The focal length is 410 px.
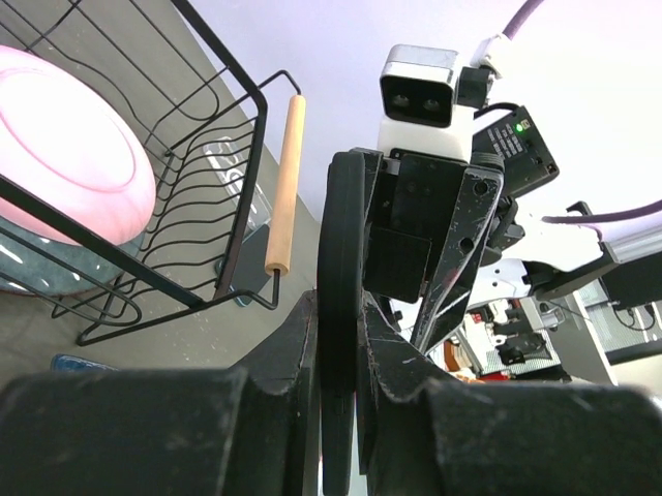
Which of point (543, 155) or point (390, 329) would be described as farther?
point (543, 155)

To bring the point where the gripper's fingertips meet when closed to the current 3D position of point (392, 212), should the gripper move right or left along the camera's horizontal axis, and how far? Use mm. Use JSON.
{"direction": "right", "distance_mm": 35}

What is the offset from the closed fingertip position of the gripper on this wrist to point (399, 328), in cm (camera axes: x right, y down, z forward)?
(9.2, 9.7, 44.2)

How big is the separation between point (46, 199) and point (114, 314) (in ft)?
0.42

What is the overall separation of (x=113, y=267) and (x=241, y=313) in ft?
0.69

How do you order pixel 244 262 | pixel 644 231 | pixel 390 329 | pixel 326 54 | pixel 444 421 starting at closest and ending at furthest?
pixel 444 421
pixel 390 329
pixel 244 262
pixel 326 54
pixel 644 231

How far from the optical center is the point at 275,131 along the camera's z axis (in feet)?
2.67

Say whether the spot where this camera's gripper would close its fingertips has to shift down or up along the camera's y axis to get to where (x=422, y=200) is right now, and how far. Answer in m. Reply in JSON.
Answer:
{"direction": "up", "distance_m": 0.049}

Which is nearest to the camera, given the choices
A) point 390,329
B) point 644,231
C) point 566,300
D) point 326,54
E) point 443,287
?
point 390,329

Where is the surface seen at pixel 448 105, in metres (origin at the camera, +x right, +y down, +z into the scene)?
(0.063, -0.080, 0.226)

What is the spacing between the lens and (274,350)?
8.9 cm

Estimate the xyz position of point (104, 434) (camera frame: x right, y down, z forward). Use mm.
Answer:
(-18, 15, 31)

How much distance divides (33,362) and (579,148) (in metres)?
0.85

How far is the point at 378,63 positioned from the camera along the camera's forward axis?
2.377ft

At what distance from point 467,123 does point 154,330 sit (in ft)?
1.17

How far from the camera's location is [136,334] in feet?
1.29

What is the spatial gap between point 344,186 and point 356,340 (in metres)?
0.04

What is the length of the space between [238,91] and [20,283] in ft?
1.88

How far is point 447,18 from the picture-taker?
0.67m

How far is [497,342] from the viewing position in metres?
1.54

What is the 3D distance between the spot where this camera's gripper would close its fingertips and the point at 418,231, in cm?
12.4

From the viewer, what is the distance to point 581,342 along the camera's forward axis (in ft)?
3.42

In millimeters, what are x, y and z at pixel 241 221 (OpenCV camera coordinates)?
(-84, -24, 359)

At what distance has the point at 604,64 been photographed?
0.66 m

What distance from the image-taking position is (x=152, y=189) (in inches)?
15.99

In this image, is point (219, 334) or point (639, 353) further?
point (639, 353)

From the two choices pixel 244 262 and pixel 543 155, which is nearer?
pixel 543 155
